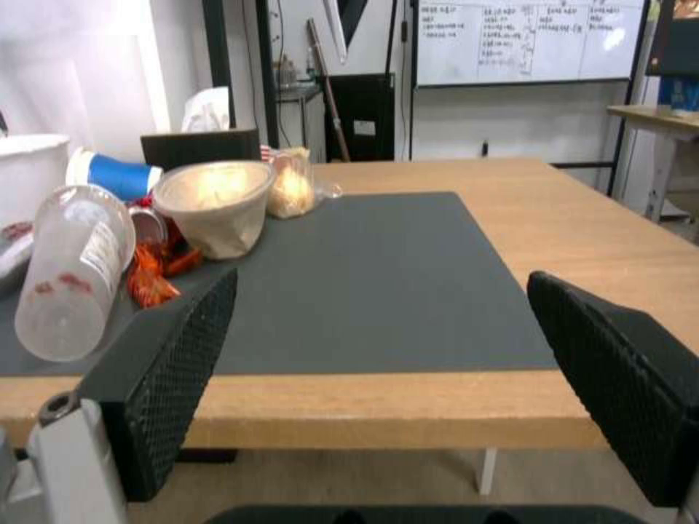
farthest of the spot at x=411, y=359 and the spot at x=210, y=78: spot at x=210, y=78
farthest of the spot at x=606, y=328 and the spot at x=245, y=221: spot at x=245, y=221
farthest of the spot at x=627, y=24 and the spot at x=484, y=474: spot at x=627, y=24
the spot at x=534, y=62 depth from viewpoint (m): 2.44
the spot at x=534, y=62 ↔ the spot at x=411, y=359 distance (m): 2.73
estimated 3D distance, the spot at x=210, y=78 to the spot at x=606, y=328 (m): 1.11
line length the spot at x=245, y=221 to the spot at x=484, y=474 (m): 0.94
